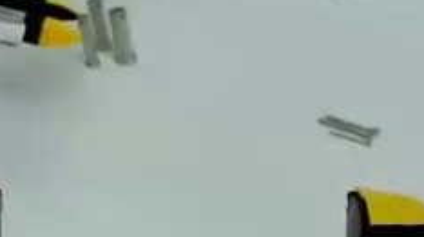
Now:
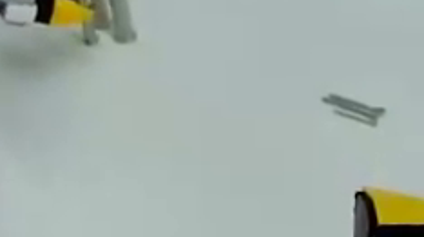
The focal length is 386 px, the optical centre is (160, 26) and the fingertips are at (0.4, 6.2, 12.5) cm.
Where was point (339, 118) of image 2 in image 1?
[335, 139]
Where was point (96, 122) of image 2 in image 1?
[97, 141]
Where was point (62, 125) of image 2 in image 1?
[63, 144]
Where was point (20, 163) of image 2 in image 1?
[21, 178]
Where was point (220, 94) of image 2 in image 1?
[218, 116]
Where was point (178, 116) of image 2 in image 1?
[177, 137]
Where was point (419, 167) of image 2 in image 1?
[415, 181]
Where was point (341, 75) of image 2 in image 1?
[337, 95]
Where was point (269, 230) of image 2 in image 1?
out of view
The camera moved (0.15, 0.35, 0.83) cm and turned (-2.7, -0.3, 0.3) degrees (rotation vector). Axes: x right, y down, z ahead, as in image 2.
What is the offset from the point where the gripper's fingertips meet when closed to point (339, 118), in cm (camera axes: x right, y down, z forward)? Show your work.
Same point in image 1: (335, 139)
Lens distortion: too large to triangulate
Depth by eye: about 28.5 cm
Right of the camera: about 14.6 cm
Down from the camera: about 7.6 cm
Offset = (right, down, depth) - fingertips = (14.6, 7.6, 28.5) - (0.4, 6.2, 12.5) = (14.2, 1.4, 16.0) cm
Is that point where the fingertips would close? no
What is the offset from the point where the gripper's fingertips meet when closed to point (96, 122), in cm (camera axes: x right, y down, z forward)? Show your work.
Same point in image 1: (97, 141)
Lens distortion: small
Without the rotation = (97, 141) rotated by (2.7, 0.3, -0.3) degrees = (100, 122)
Shift in x = 100 - 96 = 4 px, too small to triangulate
Depth by eye: about 32.4 cm
Right of the camera: about -5.5 cm
Down from the camera: about 8.3 cm
Offset = (right, down, depth) - fingertips = (-5.5, 8.3, 32.4) - (0.4, 6.2, 12.5) = (-5.9, 2.1, 19.9) cm
Is that point where the fingertips would close? no
